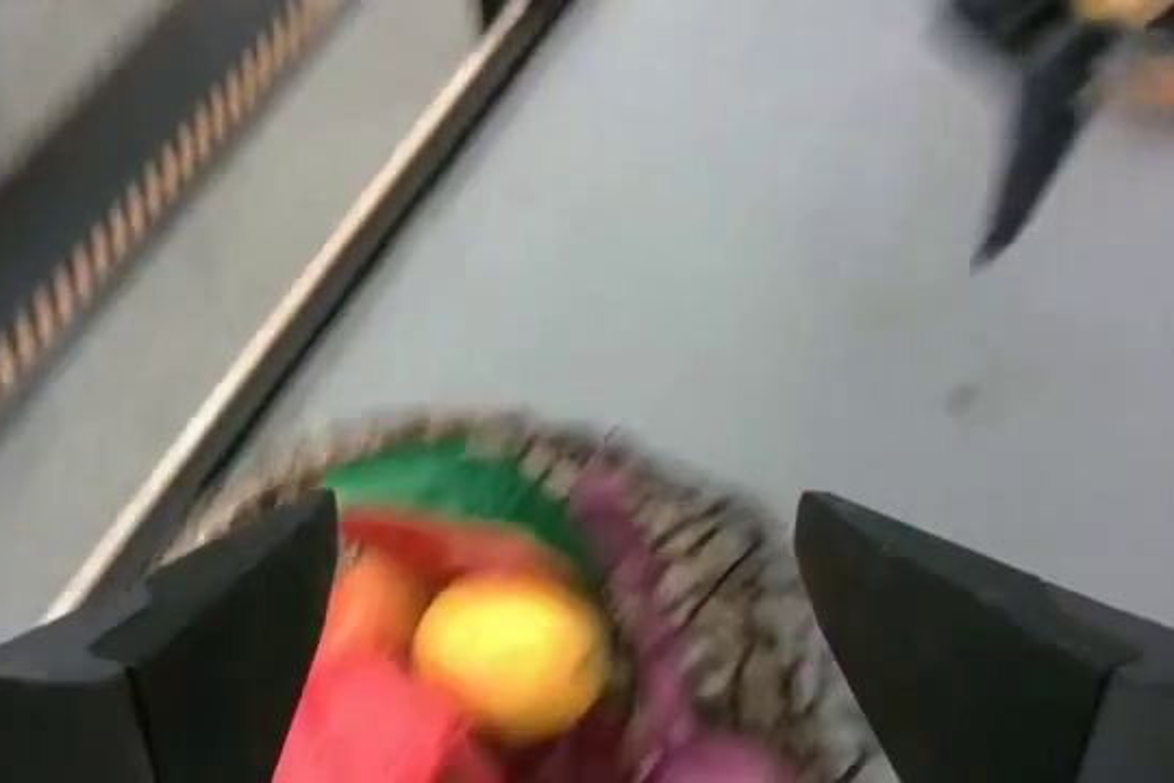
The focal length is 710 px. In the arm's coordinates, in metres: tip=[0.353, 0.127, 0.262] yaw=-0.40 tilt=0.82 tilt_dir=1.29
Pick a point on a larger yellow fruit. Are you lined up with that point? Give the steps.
Larger yellow fruit: pixel (511, 653)
Going straight down, the gripper lands at: (594, 644)
Offset right in the image: about -0.027 m
Offset up in the image: about -0.003 m
Image right, in the arm's axes = (cos(yaw), sin(yaw)) = (cos(-0.40), sin(-0.40)) = (0.921, -0.389)
Image up, in the arm's axes = (-sin(yaw), cos(yaw)) = (0.389, 0.921)
Move = offset right * image right + offset up * image up = -0.027 * (0.921, -0.389) + (-0.003) * (0.389, 0.921) = (-0.026, 0.008) m
Target = tip + move = (0.353, 0.127) + (-0.026, 0.008) = (0.327, 0.135) m
Length of the move = sqrt((-0.026)^2 + 0.008^2) = 0.027 m
Lined up (within 0.02 m)? 0.027 >= 0.02, so no
